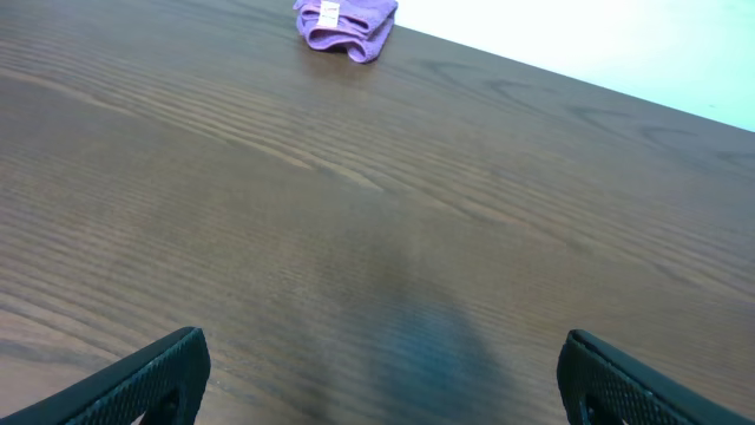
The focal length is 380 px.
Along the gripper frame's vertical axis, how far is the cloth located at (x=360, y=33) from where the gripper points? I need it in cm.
Up 6.4 cm
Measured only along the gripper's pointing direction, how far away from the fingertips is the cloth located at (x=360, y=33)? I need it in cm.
41.4 cm
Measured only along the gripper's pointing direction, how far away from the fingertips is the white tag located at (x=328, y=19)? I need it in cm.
41.4 cm
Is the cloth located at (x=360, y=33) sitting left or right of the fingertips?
Left
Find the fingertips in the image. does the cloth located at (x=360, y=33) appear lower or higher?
Higher
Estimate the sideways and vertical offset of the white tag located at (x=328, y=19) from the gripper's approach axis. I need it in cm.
Left 5.9 cm; up 7.9 cm
